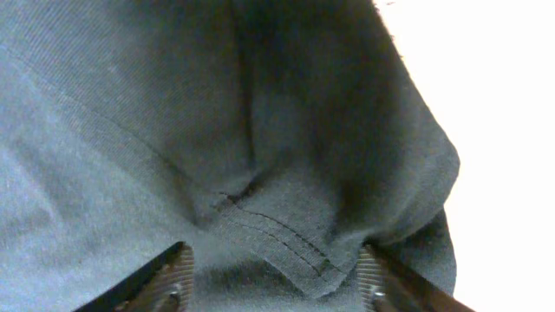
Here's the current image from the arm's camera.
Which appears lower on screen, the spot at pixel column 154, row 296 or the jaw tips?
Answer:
The spot at pixel column 154, row 296.
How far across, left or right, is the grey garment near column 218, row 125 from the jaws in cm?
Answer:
2 centimeters left.
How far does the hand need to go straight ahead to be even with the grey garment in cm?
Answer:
Approximately 2 centimeters.
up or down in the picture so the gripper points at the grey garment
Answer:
Up.
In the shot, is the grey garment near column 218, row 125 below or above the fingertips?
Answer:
Above.
